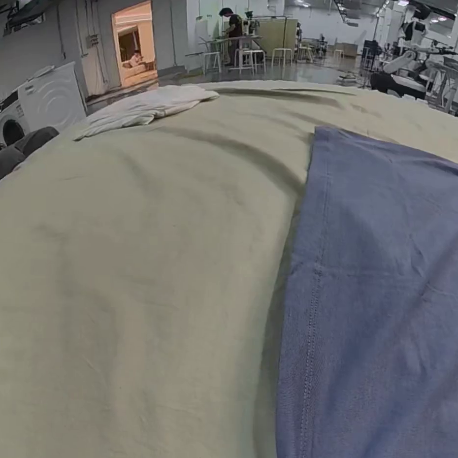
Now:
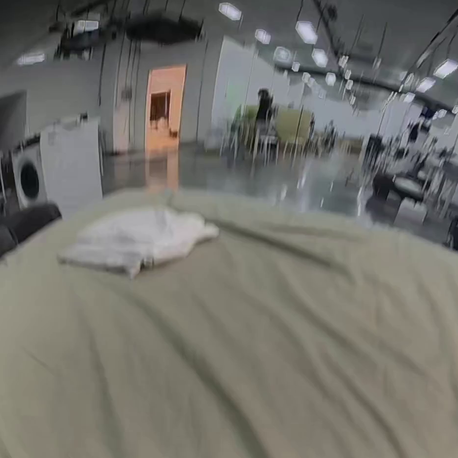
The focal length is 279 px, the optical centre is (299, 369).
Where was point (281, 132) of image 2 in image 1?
[266, 45]
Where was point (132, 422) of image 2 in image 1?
[159, 165]
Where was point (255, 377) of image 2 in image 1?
[263, 136]
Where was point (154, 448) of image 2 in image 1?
[179, 170]
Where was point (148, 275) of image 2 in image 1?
[163, 118]
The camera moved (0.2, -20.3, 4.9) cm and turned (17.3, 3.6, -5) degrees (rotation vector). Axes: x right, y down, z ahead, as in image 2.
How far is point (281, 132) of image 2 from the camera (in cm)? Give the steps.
Match in image 1: (266, 45)
Lens distortion: too large to triangulate
Depth by eye ≈ 451.7 cm
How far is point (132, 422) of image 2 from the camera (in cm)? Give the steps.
Match in image 1: (159, 165)
Lens distortion: too large to triangulate
Depth by eye ≈ 21.8 cm
